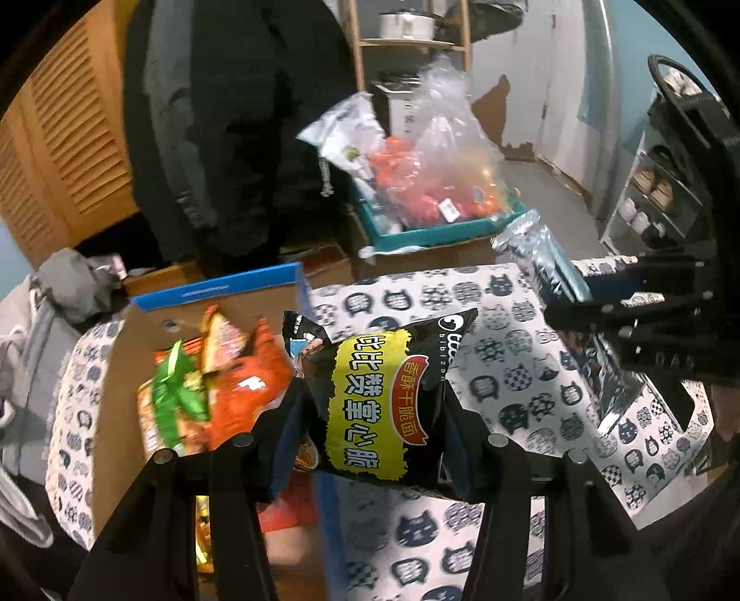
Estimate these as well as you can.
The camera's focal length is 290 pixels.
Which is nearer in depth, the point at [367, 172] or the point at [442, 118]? the point at [442, 118]
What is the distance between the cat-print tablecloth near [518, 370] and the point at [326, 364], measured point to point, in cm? 29.4 cm
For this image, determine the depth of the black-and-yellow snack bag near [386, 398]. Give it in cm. 9.5 cm
